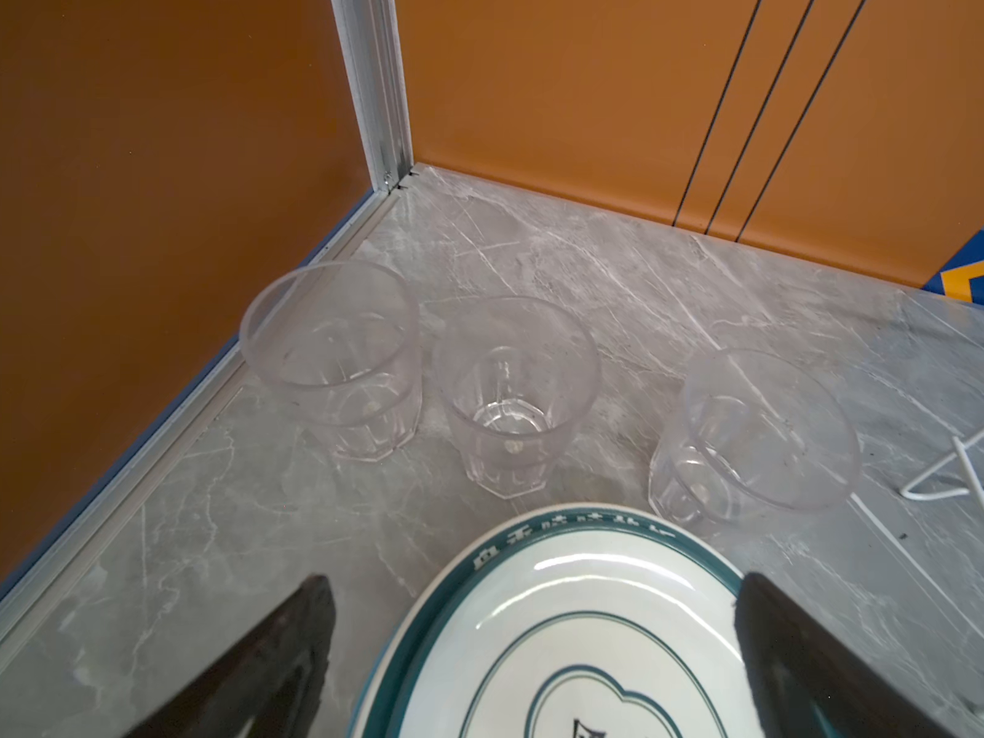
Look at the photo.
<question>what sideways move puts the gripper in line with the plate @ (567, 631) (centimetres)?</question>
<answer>Right by 1.5 cm.</answer>
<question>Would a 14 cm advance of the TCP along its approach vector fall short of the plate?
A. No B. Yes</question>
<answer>A</answer>
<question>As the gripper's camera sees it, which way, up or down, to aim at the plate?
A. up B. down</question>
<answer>B</answer>
